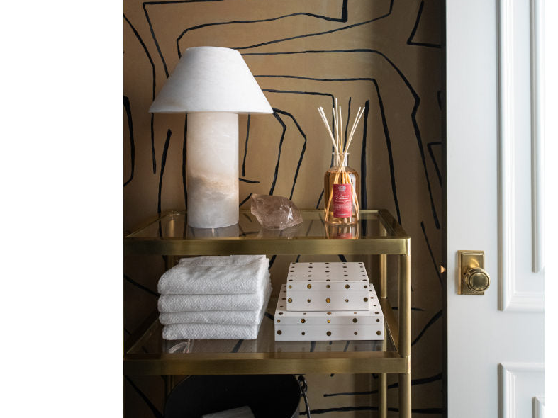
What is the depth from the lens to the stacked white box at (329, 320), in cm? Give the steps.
Opposite edges: (273, 318), (384, 317)
True span across the view: about 21.5 cm
Span in pixels = sqrt((384 - 273)^2 + (318 - 317)^2) = 111 px
Focal length: about 480 px
Depth = focal length * true span / span in pixels = 480 * 21.5 / 111 = 93.0 cm
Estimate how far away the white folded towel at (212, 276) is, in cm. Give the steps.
Opposite edges: (160, 277), (268, 274)
True span across the view: about 20.9 cm
Span in pixels = sqrt((268 - 160)^2 + (277 - 274)^2) = 108 px
Depth = focal length * true span / span in pixels = 480 * 20.9 / 108 = 92.9 cm
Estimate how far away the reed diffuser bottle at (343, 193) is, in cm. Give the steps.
Opposite edges: (347, 153), (347, 224)
True span across the view: about 15.1 cm
Span in pixels = 224 - 153 = 71 px
Depth = focal length * true span / span in pixels = 480 * 15.1 / 71 = 102.1 cm
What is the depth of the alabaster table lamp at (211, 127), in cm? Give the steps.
Opposite edges: (183, 53), (238, 219)
True span across the view: about 35.4 cm
Span in pixels = sqrt((238 - 183)^2 + (219 - 53)^2) = 175 px
Depth = focal length * true span / span in pixels = 480 * 35.4 / 175 = 97.1 cm
